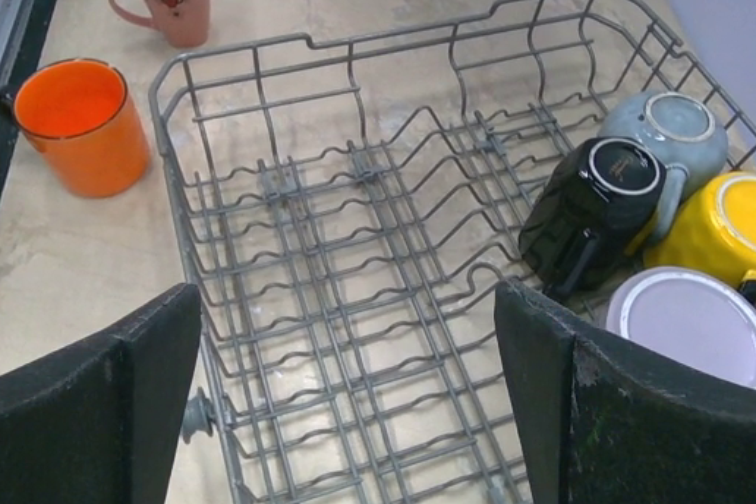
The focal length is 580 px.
(1) Give me the depth of the black cup at (599,197).
Solution: It's 38 centimetres away.
(2) Suppose you drive the end effector forward by 60 centimetres. Would you still come up short of the dish rack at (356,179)?
Solution: Nope.
(3) Figure out whether the black cup at (599,197) lies left or right of the hand.
Solution: Right for the black cup at (599,197).
(4) The light blue cup at (671,123), left of the hand or right of it?
Solution: right
(5) Tell me whether the jaws would still fall short of the light blue cup at (671,123) once pushed 10 centimetres along their axis.
Solution: Yep.
